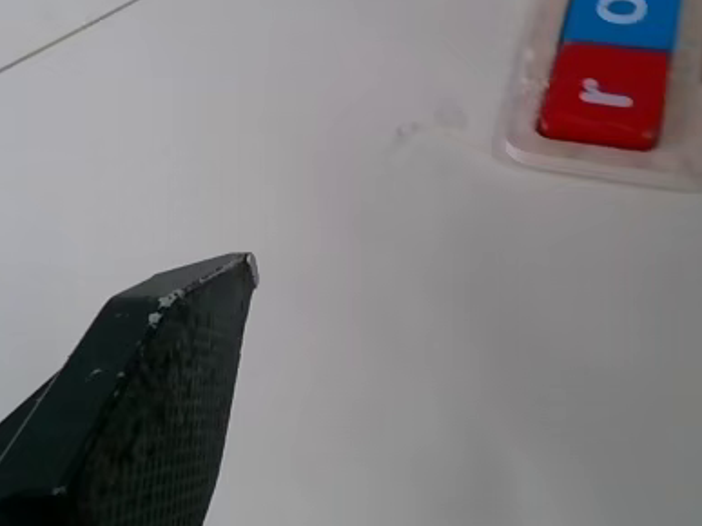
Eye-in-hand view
Query: Find the distance between point <352, 151> and the camera.
Result: 19.5 cm
Query: How far back from the lens is point <8, 69>?
Result: 24.8 cm
Query: Is point <102, 467> nearer the camera than point <497, 60> is? Yes or no?
Result: yes
Query: What distance separates point <8, 69> from point <176, 483>?
Result: 21.6 cm
Query: Of point <176, 483> and point <503, 131>, is the latter farther from the camera? Yes or no?
Result: yes
Query: What's the 3D distance point <102, 467> to point <352, 151>?
Result: 14.2 cm
Query: Determine whether point <149, 468> is located at a distance greater than 10 cm from the camera. Yes or no?
Result: no
Query: Now find how far point <503, 131> is from point <497, 60>.
Result: 2.4 cm
